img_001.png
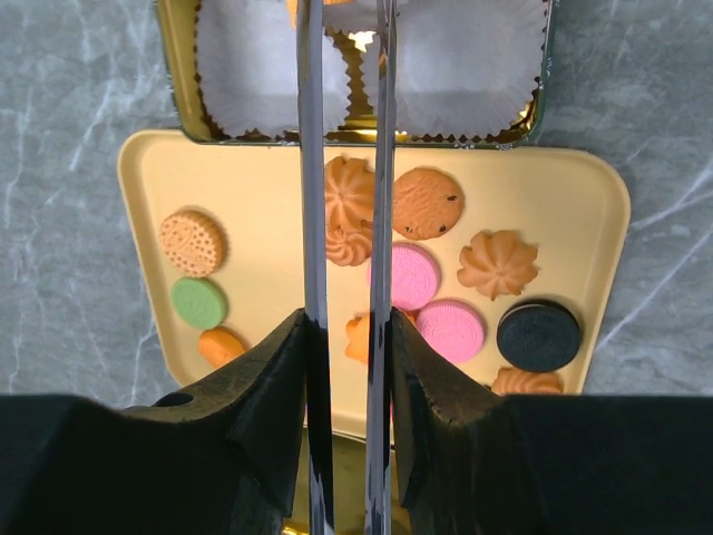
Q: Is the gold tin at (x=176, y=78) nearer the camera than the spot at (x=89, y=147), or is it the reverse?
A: The gold tin at (x=176, y=78).
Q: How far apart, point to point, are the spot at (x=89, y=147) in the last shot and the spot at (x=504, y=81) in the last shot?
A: About 277 millimetres.
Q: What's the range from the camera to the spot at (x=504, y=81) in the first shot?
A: About 203 millimetres.
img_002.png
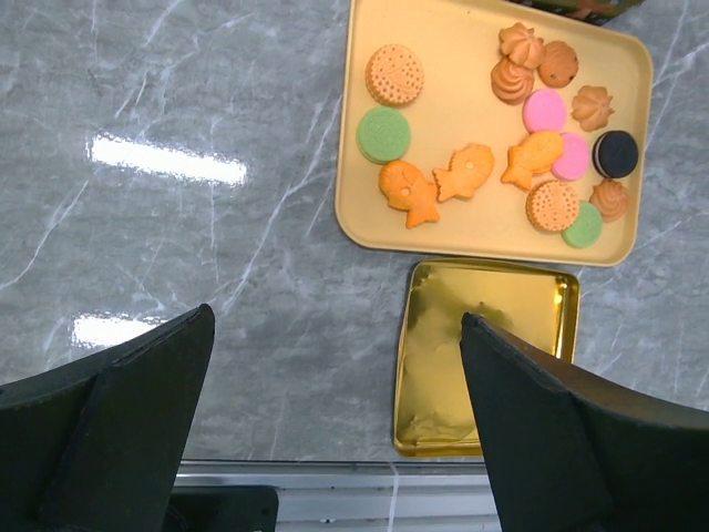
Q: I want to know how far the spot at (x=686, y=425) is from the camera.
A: About 50 millimetres.
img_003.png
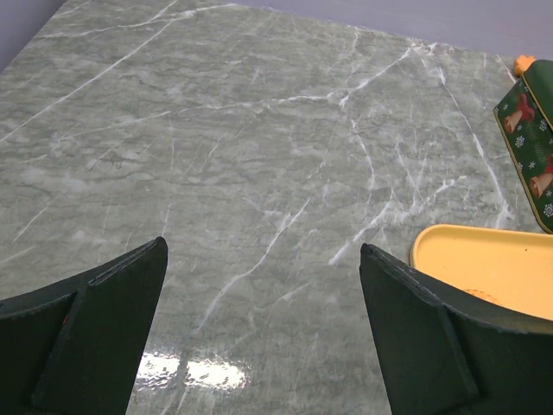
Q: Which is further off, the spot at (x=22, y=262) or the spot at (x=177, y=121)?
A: The spot at (x=177, y=121).
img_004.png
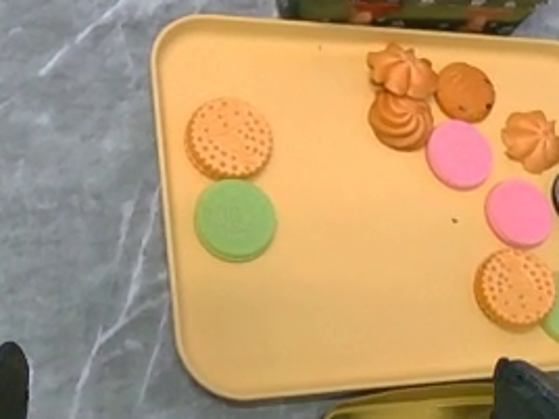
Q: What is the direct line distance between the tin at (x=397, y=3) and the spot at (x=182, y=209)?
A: About 179 millimetres.
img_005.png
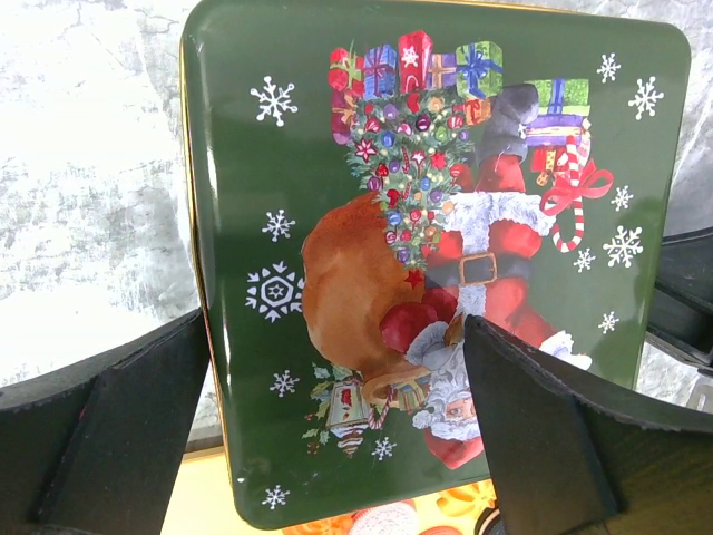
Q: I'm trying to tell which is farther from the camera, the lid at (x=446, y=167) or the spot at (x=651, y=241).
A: The spot at (x=651, y=241).
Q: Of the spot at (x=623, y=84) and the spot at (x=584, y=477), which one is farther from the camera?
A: The spot at (x=623, y=84).
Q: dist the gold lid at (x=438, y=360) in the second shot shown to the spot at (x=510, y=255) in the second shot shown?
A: About 117 millimetres.
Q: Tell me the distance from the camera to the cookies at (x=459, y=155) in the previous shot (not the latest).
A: About 505 millimetres.
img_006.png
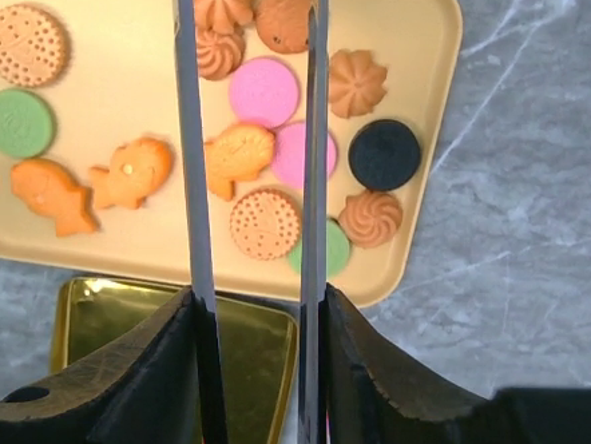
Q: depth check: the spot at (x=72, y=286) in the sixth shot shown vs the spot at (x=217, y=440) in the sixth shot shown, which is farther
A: The spot at (x=72, y=286) in the sixth shot shown.
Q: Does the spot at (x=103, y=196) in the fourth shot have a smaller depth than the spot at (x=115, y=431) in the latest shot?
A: No.
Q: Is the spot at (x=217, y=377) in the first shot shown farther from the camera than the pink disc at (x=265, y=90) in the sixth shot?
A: No.
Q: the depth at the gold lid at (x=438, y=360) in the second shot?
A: About 388 millimetres.
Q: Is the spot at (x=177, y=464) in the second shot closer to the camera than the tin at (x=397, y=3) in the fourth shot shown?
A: Yes.
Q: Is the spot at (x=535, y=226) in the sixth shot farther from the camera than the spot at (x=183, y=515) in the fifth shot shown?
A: Yes.
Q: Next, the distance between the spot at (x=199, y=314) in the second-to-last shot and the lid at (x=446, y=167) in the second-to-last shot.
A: About 91 millimetres.
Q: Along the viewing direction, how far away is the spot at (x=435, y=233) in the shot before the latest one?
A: About 141 millimetres.
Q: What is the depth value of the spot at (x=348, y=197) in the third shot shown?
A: About 282 millimetres.
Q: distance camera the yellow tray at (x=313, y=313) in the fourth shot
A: About 445 millimetres.
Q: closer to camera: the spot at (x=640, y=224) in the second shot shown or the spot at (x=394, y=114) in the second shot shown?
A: The spot at (x=394, y=114) in the second shot shown.
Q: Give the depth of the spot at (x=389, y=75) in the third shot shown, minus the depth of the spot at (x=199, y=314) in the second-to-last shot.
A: 245 millimetres.
